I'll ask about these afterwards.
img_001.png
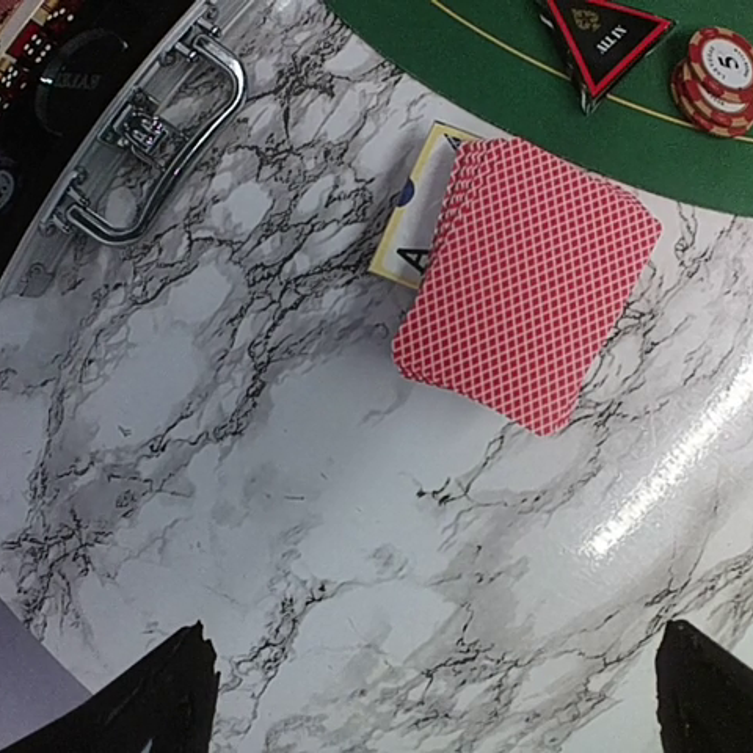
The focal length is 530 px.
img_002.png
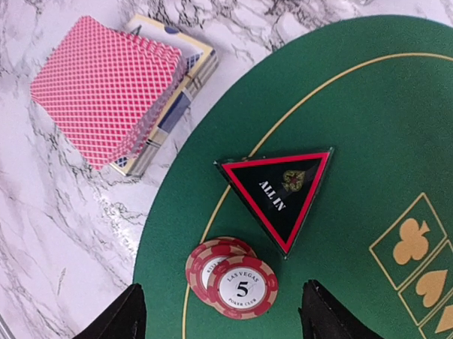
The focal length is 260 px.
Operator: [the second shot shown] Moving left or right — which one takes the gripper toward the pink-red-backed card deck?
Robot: Left
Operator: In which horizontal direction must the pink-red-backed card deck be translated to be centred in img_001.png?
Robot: Left
